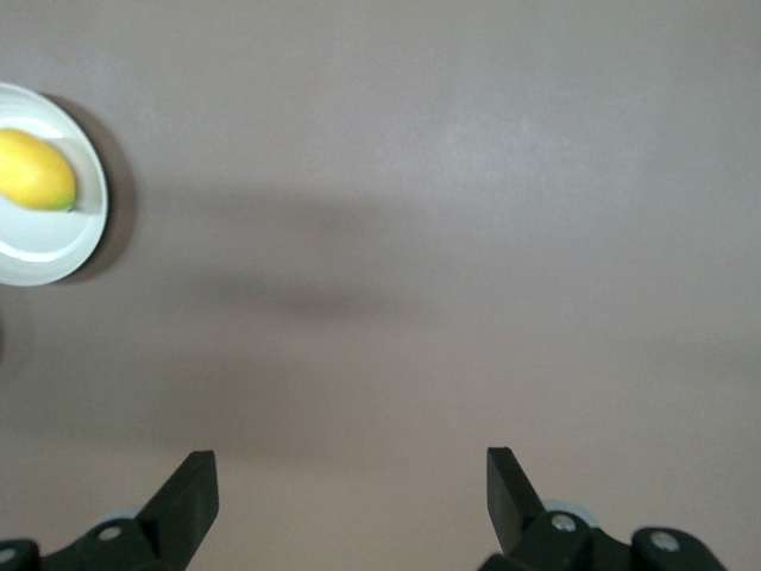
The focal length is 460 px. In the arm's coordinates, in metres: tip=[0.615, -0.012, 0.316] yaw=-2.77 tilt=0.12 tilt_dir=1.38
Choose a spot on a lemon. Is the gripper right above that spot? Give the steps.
Lemon: pixel (38, 181)
Spot straight below the gripper: (390, 277)
Gap right in the image ≈ -0.320 m
Gap up in the image ≈ 0.100 m
Image right, in the arm's axes = (cos(yaw), sin(yaw)) = (cos(-2.77), sin(-2.77)) = (-0.932, -0.363)
Image up, in the arm's axes = (-sin(yaw), cos(yaw)) = (0.363, -0.932)
Move = gap right · image right + gap up · image up = -0.320 · (-0.932, -0.363) + 0.100 · (0.363, -0.932) = (0.335, 0.023) m
New position = tip + move = (0.615, -0.012) + (0.335, 0.023) = (0.950, 0.011) m
Length of the move = √(0.335² + 0.023²) = 0.336 m
Lined up (within 0.02 m)? 0.336 ≥ 0.02, so no
